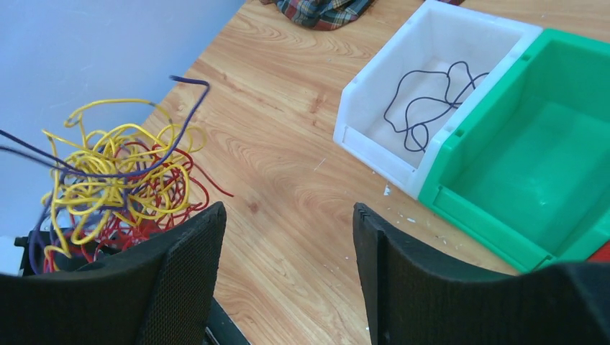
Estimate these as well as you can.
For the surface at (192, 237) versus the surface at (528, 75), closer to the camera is the surface at (192, 237).
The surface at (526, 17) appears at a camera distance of 0.37 m.
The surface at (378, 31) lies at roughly 0.45 m from the camera.
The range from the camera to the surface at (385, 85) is 0.36 m.
